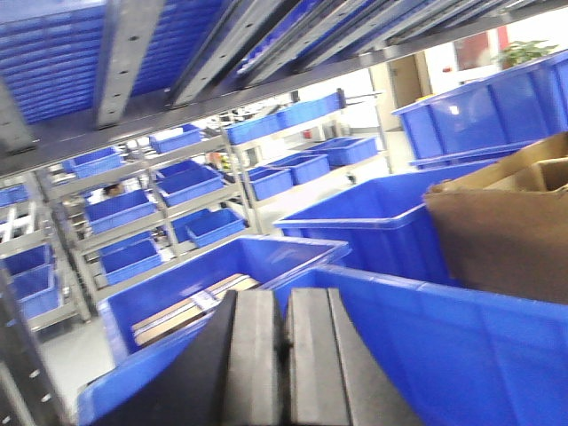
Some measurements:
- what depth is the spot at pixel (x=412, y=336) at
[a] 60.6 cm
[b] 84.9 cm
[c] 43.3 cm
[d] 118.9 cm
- c
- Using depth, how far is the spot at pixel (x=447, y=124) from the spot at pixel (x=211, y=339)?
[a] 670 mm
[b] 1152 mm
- b
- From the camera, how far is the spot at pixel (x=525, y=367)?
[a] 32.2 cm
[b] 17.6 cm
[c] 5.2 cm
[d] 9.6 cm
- a
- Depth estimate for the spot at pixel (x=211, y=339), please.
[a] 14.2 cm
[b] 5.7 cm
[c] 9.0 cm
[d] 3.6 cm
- c
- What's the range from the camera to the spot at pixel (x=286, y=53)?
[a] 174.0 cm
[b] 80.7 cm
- b
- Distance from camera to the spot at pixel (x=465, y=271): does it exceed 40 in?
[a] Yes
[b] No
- b
